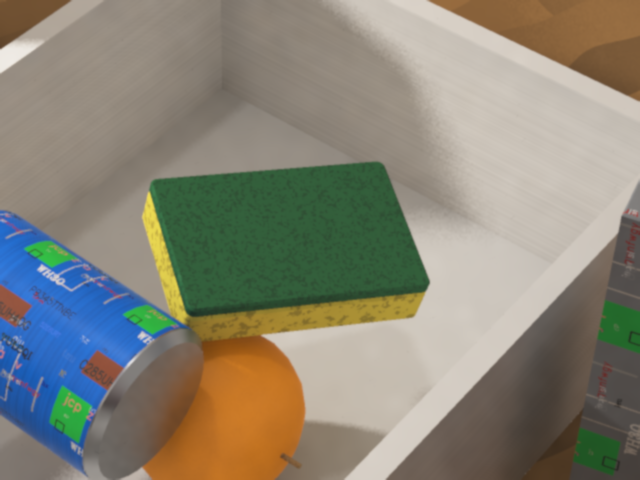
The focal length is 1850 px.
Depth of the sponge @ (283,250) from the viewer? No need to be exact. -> 82 centimetres.
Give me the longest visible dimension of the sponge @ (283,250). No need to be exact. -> 12 centimetres.
